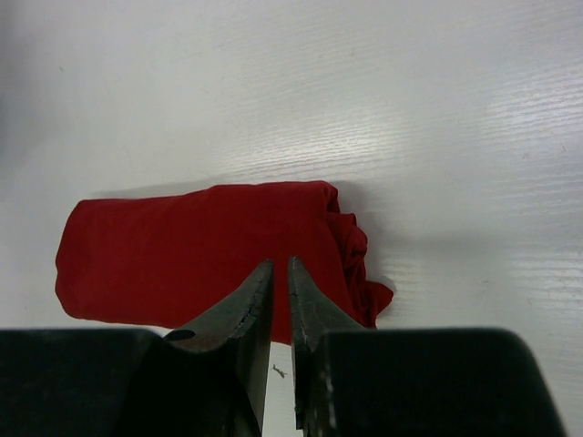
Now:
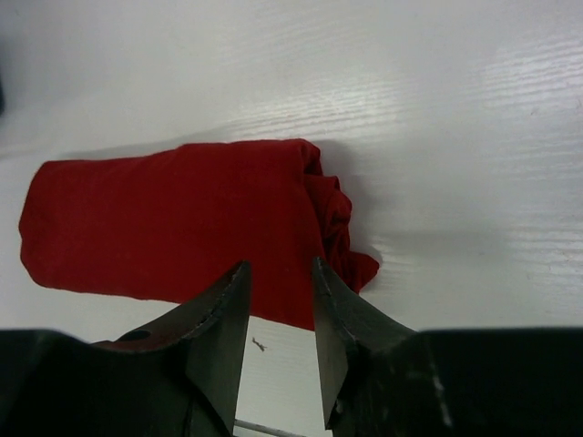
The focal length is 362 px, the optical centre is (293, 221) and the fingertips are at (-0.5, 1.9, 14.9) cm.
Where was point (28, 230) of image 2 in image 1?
[64, 264]
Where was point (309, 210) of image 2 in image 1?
[331, 244]
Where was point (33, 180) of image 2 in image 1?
[69, 218]
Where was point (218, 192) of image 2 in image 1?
[248, 228]
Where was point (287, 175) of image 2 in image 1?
[311, 212]
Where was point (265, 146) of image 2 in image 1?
[290, 187]
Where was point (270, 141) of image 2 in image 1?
[293, 183]
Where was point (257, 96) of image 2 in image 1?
[279, 142]
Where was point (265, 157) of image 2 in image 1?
[290, 197]
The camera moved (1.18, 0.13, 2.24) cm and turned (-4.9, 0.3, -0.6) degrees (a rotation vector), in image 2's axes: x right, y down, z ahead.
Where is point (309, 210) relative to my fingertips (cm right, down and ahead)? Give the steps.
Match in image 1: (331, 244)
Lens distortion: small
Corrected for the turn = (331, 244) rotated by (4.9, -0.3, 0.6) degrees = (329, 213)
Parallax in x = 329 - 309 = 20 px
Pixels from centre = 329 - 293 = 36 px
Depth = (focal length * move right - pixels from centre * move ahead) / parallax = (362 * 1.18 - 36 * 2.24) / 20 = (427.16 - 80.64) / 20 = 346.52 / 20 = 17.3 cm
Right of the camera = (x - centre x) * depth / focal length = (309 - 293) * 17.3 / 362 = 0.8 cm
Down from the camera = (y - centre y) * depth / focal length = (210 - 221) * 17.3 / 362 = -0.5 cm
Offset = (right, down, depth) - fingertips = (0.8, -0.5, 17.3) - (-0.5, 1.9, 14.9) = (1.3, -2.4, 2.4) cm
Between the fingers? no
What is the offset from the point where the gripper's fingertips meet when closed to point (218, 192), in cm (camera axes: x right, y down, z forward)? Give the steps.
Match in image 1: (248, 228)
Lens distortion: small
Corrected for the turn = (248, 228) rotated by (4.9, -0.3, 0.6) degrees = (246, 197)
Parallax in x = 246 - 218 = 28 px
Pixels from centre = 246 - 293 = -47 px
Depth = (focal length * move right - pixels from centre * move ahead) / parallax = (362 * 1.18 - (-47) * 2.24) / 28 = (427.16 - (-105.28)) / 28 = 532.44 / 28 = 19.0 cm
Right of the camera = (x - centre x) * depth / focal length = (218 - 293) * 19.0 / 362 = -3.9 cm
Down from the camera = (y - centre y) * depth / focal length = (192 - 221) * 19.0 / 362 = -1.5 cm
Offset = (right, down, depth) - fingertips = (-3.9, -1.5, 19.0) - (-0.5, 1.9, 14.9) = (-3.4, -3.4, 4.1) cm
Between the fingers? no
